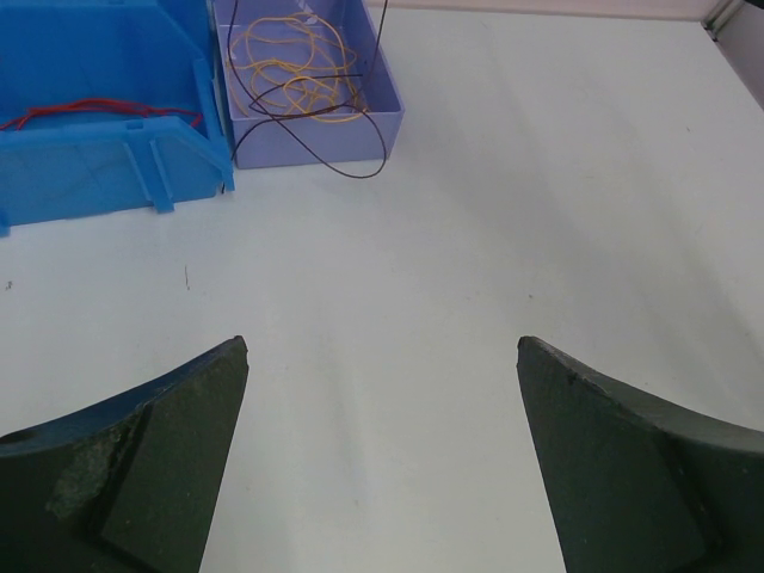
For this image, determine the depth of the blue bin at (x=69, y=166).
Answer:
About 358 millimetres
How far ahead along the tool axis is the purple bin at (x=336, y=142) from the TCP?
Answer:
About 338 millimetres
L/R offset to the purple bin at (x=336, y=142) from the tips?
Answer:
48 millimetres to the left
Is the blue bin at (x=69, y=166) further left than the gripper is? Answer yes or no.
Answer:
Yes
